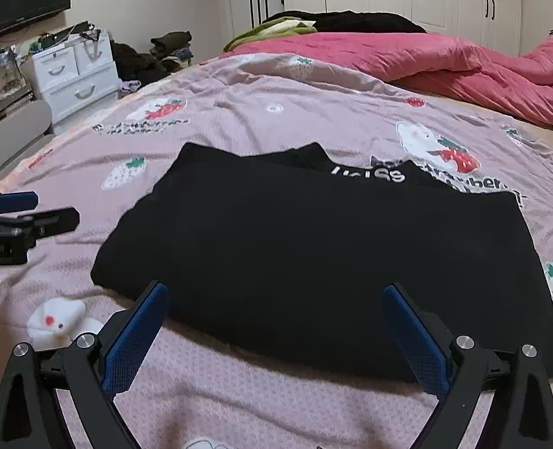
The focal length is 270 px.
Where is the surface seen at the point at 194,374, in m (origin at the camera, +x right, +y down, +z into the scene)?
(-0.052, 0.098, 0.148)

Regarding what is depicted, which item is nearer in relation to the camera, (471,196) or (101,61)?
(471,196)

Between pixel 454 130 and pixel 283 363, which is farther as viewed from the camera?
pixel 454 130

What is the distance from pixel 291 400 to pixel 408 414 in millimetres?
77

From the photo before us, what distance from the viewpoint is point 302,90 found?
1.677 ft

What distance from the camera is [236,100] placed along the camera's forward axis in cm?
48.8

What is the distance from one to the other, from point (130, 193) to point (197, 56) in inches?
114.43

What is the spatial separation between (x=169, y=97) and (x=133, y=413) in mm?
669

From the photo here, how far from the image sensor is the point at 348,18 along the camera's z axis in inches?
30.29

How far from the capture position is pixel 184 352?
0.529ft

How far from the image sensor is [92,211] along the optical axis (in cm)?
27.1

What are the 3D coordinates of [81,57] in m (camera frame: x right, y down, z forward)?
(-1.095, -0.911, 0.957)

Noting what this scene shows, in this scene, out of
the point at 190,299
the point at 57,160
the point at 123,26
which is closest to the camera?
the point at 190,299

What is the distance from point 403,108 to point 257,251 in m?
0.493

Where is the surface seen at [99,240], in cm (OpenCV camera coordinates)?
(-18.7, 1.9, 23.7)

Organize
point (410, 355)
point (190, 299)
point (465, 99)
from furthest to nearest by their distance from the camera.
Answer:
1. point (465, 99)
2. point (190, 299)
3. point (410, 355)

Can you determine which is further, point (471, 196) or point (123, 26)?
point (123, 26)

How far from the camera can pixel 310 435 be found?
11.6 cm

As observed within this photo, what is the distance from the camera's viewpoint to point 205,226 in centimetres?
22.4

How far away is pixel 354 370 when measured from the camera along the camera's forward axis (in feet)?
0.482

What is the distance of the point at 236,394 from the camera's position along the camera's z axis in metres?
0.137

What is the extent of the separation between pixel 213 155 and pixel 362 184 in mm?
180

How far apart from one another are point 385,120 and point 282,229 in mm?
347
